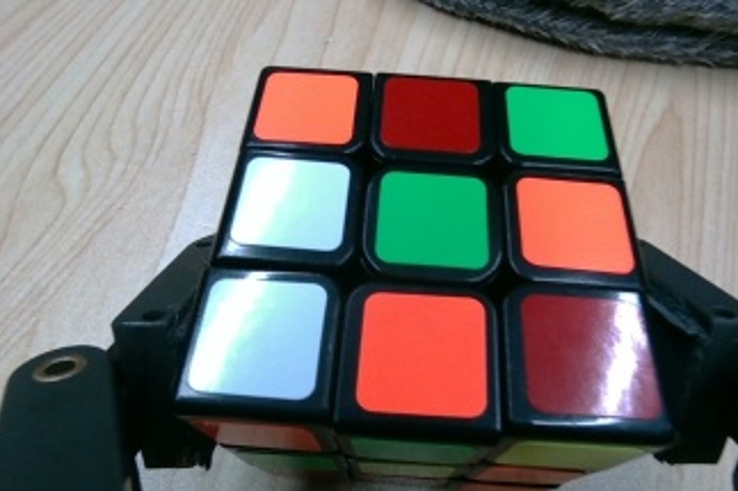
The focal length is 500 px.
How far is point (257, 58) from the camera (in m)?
0.163
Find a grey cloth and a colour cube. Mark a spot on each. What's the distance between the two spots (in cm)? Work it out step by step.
Grey cloth: pixel (718, 33), depth ≈ 16.1 cm
Colour cube: pixel (423, 348), depth ≈ 6.3 cm
Difference in the image plane ≈ 13.7 cm
Depth difference = 16.1 - 6.3 = 9.8 cm
Total distance = sqrt(difference in the image plane^2 + depth difference^2) = sqrt(13.7^2 + 9.8^2) = 16.8 cm
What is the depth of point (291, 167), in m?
0.077
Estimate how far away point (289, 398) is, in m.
0.060
